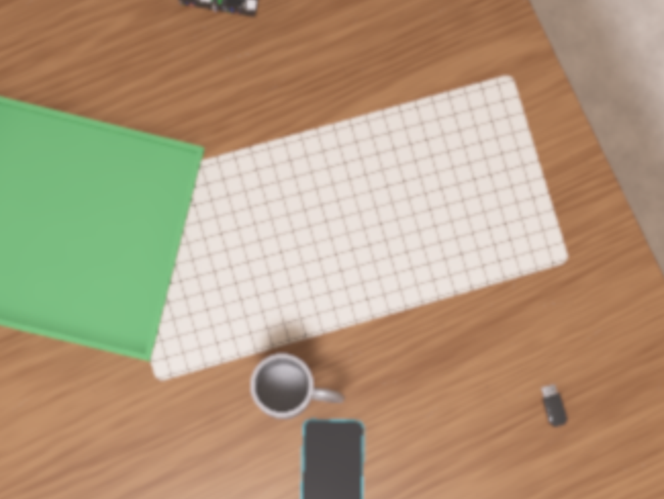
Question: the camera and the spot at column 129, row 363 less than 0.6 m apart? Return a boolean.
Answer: false

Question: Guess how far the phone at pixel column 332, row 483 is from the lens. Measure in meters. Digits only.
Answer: 1.45

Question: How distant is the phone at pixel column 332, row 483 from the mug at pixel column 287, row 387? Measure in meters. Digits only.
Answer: 0.12

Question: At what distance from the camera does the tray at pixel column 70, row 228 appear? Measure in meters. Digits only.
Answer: 1.50

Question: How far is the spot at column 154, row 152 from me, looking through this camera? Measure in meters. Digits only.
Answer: 1.51

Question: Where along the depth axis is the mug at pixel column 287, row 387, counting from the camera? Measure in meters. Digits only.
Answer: 1.47

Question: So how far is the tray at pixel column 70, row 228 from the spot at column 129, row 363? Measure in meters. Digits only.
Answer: 0.17

